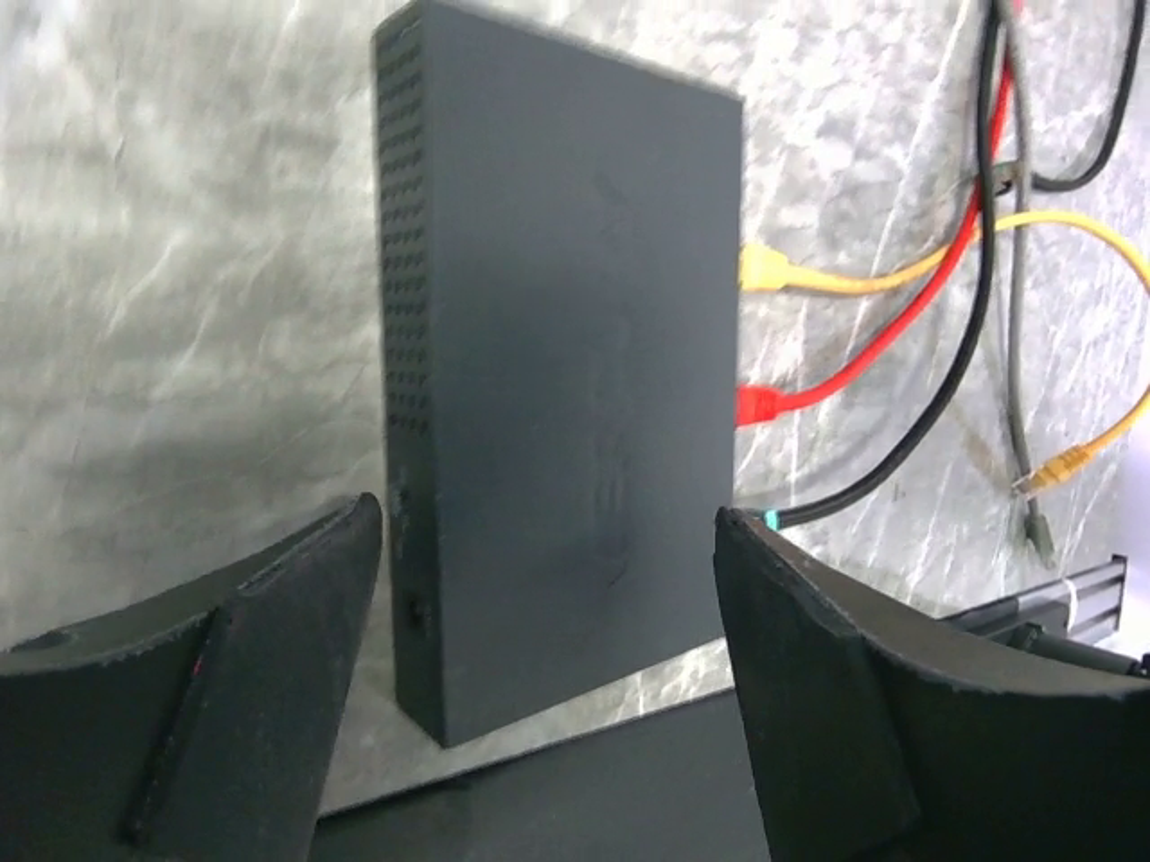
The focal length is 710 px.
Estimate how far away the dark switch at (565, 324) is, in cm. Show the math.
True size ~ 15.6 cm
Opposite edges: (556, 35), (578, 694)
Size in the image = sqrt((578 - 556)**2 + (694 - 35)**2) = 659 px
Depth = focal length * true size / size in the image = 710 * 15.6 / 659 = 16.8 cm
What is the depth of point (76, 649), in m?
0.071
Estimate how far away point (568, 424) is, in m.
0.167
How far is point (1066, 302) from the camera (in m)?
0.457
